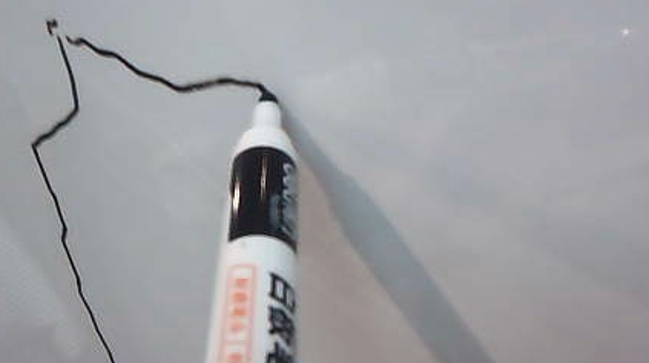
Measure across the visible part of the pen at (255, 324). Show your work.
Physical span ≈ 1.4 cm
Opposite edges: (211, 322), (296, 326)
Span in pixels = √((296 − 211)² + (326 − 322)²) = 85 px
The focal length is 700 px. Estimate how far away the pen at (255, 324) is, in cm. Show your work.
Distance from the camera = focal length × physical span ÷ span in pixels = 700 × 1.4 ÷ 85 = 11.5 cm
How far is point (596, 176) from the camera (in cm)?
14.4
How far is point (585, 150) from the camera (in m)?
0.143
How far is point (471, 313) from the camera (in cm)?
18.2
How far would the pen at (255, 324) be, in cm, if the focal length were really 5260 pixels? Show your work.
Distance from the camera = focal length × physical span ÷ span in pixels = 5260 × 1.4 ÷ 85 = 86.6 cm
